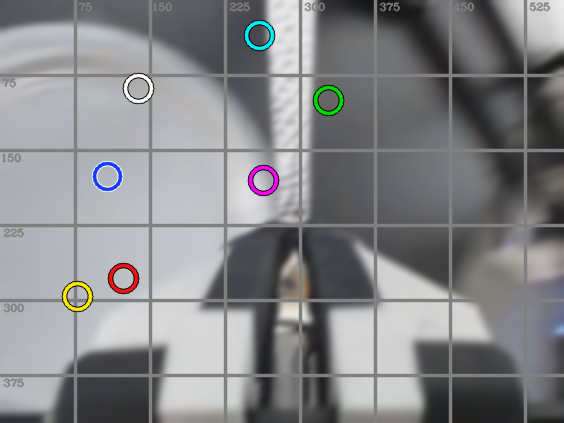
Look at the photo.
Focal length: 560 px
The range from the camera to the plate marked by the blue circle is 34.9 cm.
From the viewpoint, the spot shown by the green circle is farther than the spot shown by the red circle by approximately 17.4 cm.
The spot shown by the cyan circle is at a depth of 47.3 cm.
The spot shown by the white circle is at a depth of 37.8 cm.
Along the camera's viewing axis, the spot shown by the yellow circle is 32.0 cm out.
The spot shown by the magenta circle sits 42.3 cm from the camera.
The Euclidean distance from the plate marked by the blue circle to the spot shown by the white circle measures 6.8 cm.
